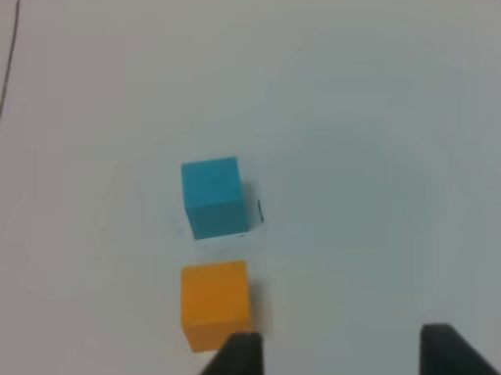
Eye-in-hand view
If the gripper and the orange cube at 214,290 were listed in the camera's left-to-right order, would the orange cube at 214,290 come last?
no

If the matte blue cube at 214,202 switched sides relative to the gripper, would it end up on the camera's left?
no

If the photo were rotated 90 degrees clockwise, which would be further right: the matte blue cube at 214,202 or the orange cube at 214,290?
the matte blue cube

